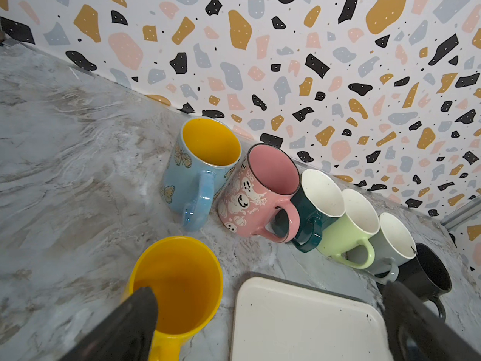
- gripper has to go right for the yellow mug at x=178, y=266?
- No
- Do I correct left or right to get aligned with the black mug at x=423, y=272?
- Right
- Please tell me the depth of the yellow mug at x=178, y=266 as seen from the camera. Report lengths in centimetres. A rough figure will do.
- 27 cm
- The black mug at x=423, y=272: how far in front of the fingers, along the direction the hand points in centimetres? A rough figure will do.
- 23 cm
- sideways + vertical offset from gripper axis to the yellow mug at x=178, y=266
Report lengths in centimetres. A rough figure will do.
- Left: 10 cm and down: 13 cm
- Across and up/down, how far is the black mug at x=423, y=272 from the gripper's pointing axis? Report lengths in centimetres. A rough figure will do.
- Right: 26 cm and down: 26 cm
